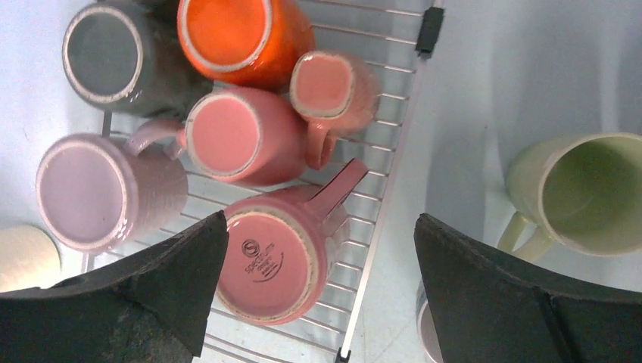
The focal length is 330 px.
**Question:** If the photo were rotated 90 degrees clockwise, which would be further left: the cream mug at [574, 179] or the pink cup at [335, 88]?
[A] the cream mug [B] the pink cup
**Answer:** A

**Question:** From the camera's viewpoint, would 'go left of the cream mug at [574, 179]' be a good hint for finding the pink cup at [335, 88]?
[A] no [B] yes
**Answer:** B

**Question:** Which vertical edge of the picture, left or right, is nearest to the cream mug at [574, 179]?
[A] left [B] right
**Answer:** B

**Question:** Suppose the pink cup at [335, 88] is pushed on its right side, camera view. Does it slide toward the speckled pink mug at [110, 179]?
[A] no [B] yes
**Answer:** B

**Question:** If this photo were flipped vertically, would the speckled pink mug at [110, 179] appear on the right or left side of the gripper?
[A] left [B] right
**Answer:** A

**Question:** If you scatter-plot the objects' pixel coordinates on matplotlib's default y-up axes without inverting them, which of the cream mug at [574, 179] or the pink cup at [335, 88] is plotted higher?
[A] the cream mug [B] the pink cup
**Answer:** A

